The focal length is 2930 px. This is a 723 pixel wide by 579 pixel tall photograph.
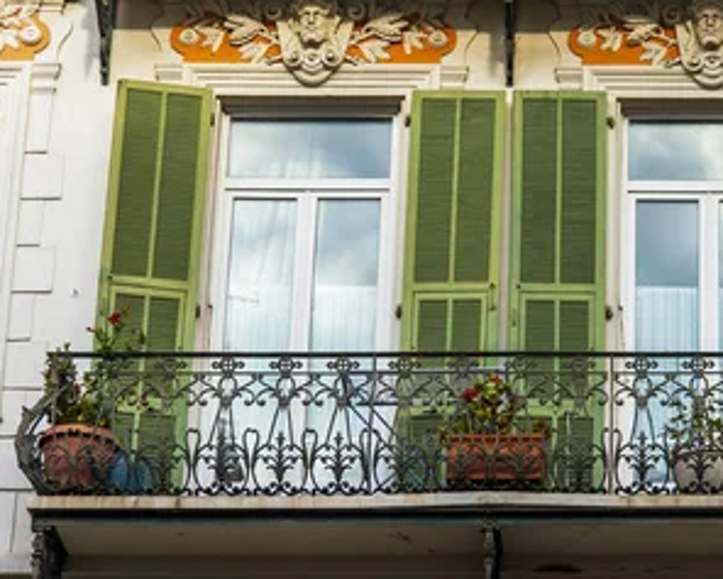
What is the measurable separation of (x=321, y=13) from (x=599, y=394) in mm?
2952

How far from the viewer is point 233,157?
17.3 m

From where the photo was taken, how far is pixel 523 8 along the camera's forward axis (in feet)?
56.8

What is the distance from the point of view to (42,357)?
1656cm

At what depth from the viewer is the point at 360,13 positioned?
1736 cm

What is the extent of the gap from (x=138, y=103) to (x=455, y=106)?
1827mm

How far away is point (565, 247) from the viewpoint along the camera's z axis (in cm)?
1654

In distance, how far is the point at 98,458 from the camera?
1555 centimetres

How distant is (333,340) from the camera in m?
16.8

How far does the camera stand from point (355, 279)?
1696 cm

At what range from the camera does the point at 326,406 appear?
1629 cm

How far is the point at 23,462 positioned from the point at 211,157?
8.03ft

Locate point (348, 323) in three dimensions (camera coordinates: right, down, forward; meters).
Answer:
(-0.08, 0.20, 16.85)

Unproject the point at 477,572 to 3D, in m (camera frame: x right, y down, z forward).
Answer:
(0.62, 1.52, 15.71)

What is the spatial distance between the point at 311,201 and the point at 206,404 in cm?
154

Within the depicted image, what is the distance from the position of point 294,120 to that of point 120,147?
1164 mm

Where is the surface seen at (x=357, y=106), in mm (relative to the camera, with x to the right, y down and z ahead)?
(-22, -1081, 17307)

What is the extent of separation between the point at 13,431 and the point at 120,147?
1744mm
